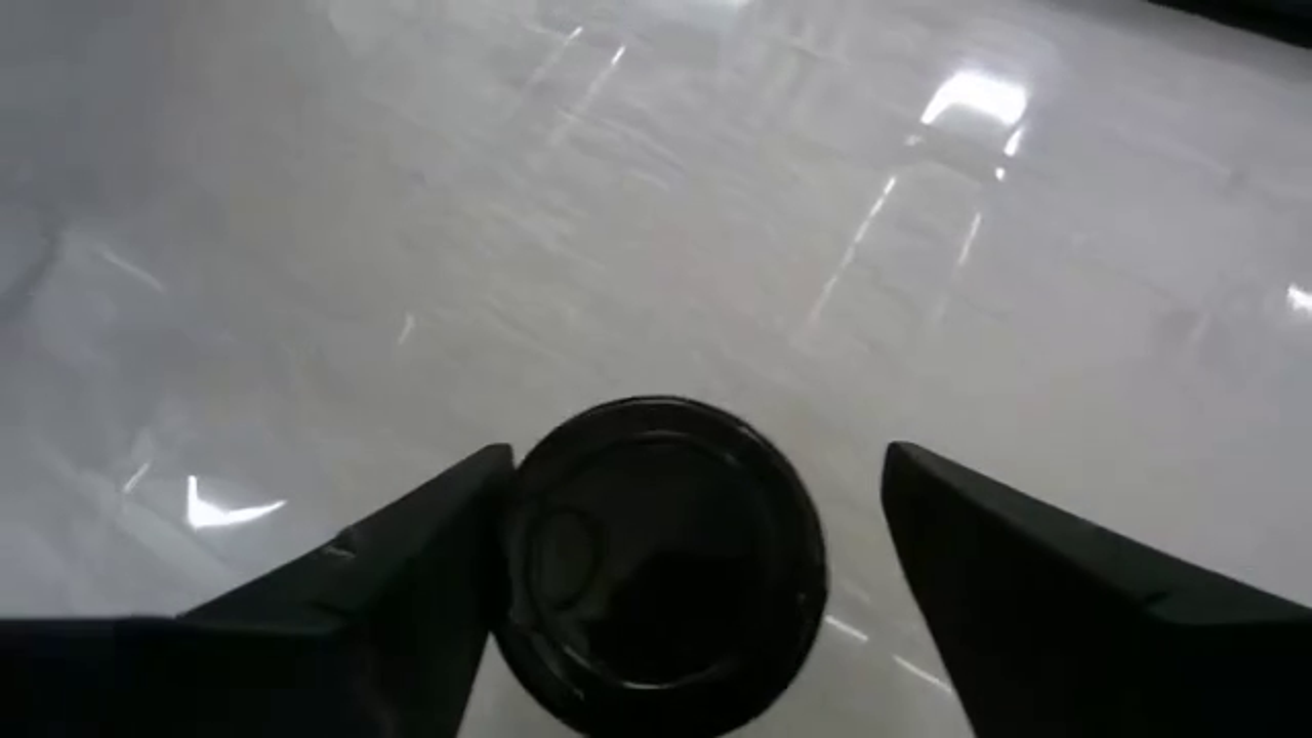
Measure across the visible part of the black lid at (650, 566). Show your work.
Actual span ≈ 4.2 cm
Edges: (505, 566), (827, 566)
Span in pixels = 827 − 505 = 322 px
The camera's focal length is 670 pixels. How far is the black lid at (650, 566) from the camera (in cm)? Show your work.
Distance = focal length × actual span / span in pixels = 670 × 4.2 / 322 = 8.7 cm
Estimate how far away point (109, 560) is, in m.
0.197
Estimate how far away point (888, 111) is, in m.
0.262
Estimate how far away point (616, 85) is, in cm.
26.7
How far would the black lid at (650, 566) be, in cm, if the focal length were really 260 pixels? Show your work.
Distance = focal length × actual span / span in pixels = 260 × 4.2 / 322 = 3.4 cm
